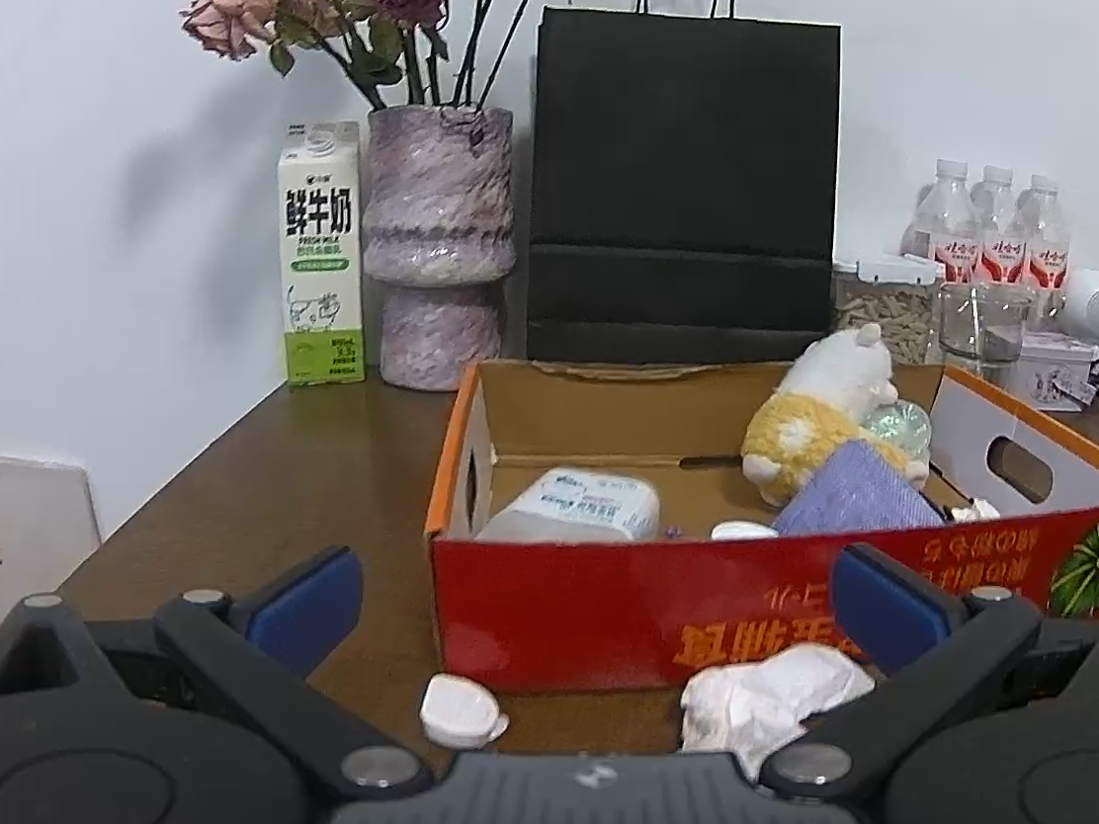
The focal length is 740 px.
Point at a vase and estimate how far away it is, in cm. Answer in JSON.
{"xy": [437, 169], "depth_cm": 56.3}
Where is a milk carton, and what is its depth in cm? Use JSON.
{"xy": [316, 169], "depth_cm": 58.7}
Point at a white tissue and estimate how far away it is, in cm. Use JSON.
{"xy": [750, 708], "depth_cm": 22.8}
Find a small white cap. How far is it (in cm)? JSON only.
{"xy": [459, 712], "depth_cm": 23.3}
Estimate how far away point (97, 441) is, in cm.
75.2
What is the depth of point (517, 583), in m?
0.242
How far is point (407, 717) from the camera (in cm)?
24.6
